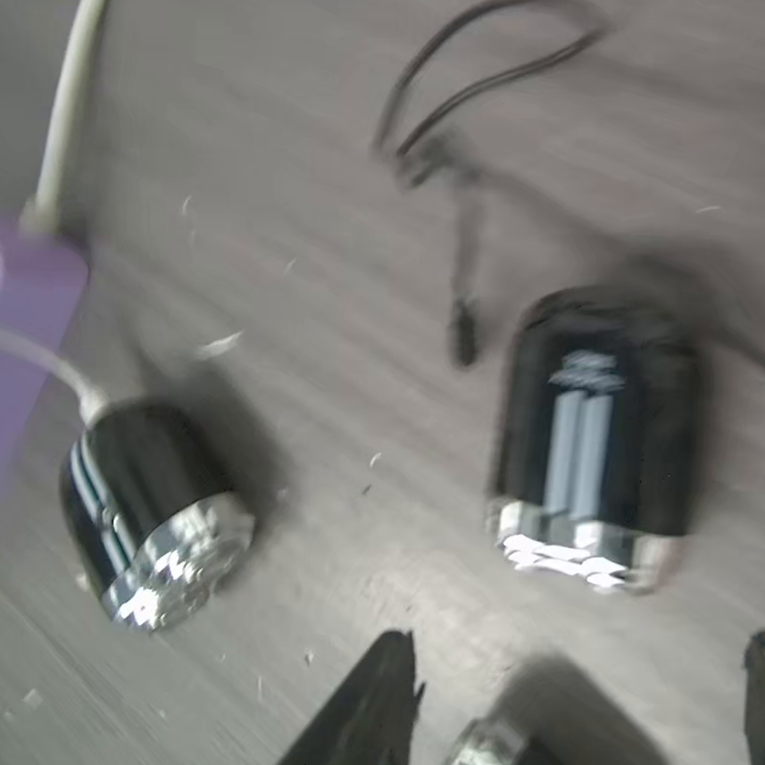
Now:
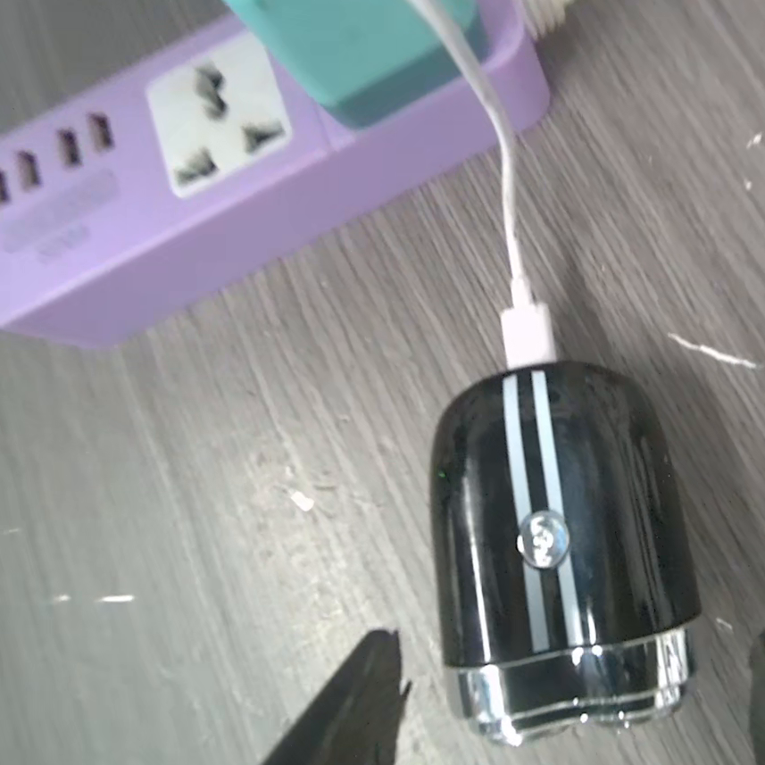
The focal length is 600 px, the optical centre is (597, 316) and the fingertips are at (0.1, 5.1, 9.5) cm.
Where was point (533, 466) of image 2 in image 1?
[89, 483]
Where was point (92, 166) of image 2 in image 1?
out of view
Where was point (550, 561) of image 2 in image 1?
[110, 524]
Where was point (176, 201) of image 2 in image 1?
out of view
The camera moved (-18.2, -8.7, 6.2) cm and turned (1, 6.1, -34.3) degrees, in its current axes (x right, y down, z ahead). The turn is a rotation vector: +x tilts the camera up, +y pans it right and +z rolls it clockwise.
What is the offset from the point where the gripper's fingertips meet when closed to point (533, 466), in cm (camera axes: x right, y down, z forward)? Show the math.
Match in image 1: (89, 483)
Lens distortion: small
Corrected for the turn = (89, 483) rotated by (-1, -6.1, 34.3) degrees = (-40, 142)
Parallax in x = -40 - 533 = -573 px
Pixels from centre = -40 - 597 = -637 px
Depth = (focal length * move right - pixels from centre * move ahead) / parallax = (600 * (-18.2) - (-637) * 6.2) / (-573) = (-10920 - (-3949.4)) / (-573) = -6970.6 / (-573) = 12.2 cm
Right of the camera: about -1.3 cm
Down from the camera: about 2.8 cm
Offset = (right, down, depth) - fingertips = (-1.3, 2.8, 12.2) - (0.1, 5.1, 9.5) = (-1.4, -2.3, 2.7) cm
Between the fingers? no
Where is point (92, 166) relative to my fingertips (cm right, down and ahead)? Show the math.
Match in image 1: out of view, so can't triangulate
Estimated depth: about 15.5 cm
Right of the camera: about -13.1 cm
Down from the camera: about -3.6 cm
Offset = (right, down, depth) - fingertips = (-13.1, -3.6, 15.5) - (0.1, 5.1, 9.5) = (-13.2, -8.7, 6.0) cm
Between the fingers? no
